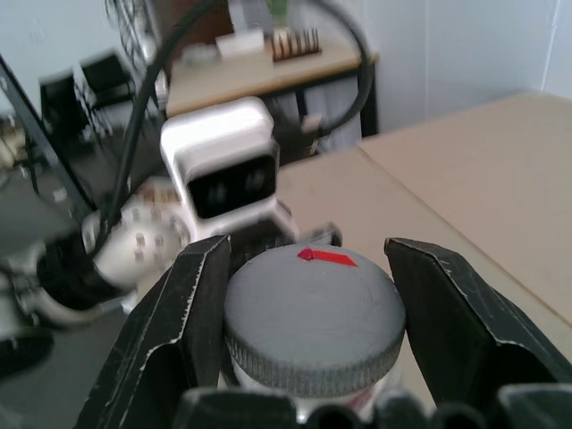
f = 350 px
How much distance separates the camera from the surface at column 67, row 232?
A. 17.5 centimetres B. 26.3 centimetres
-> B
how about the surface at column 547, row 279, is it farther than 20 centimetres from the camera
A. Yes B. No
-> A
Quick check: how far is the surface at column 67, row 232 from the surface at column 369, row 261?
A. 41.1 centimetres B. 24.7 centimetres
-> B
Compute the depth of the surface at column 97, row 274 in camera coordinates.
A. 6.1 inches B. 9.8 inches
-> B
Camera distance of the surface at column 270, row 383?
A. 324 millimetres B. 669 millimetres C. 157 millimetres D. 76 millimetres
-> D
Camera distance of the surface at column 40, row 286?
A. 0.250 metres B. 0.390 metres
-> A
